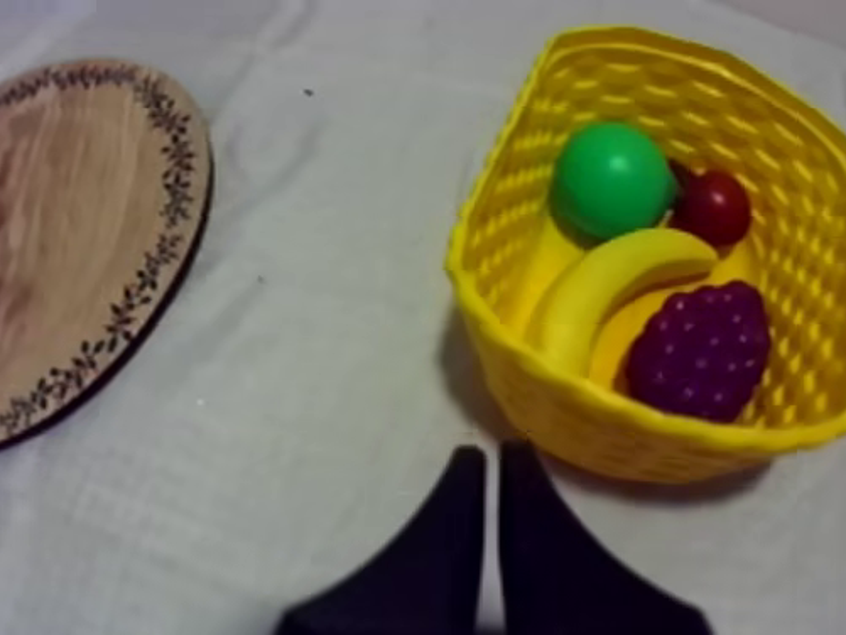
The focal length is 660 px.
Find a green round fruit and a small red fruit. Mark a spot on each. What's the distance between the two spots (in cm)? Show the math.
Green round fruit: pixel (612, 179), depth ≈ 33.7 cm
Small red fruit: pixel (713, 205), depth ≈ 35.4 cm
Offset across the image ≈ 6.1 cm
Depth offset = 35.4 − 33.7 = 1.7 cm
Total distance = √(offset across the image² + depth offset²) = √(6.1² + 1.7²) = 6.3 cm
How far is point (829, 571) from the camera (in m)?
0.294
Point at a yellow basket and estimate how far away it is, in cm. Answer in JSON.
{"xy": [659, 443], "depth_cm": 22.5}
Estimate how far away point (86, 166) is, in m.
0.347
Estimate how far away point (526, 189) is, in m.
0.328
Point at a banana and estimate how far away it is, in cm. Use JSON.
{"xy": [617, 279], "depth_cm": 32.4}
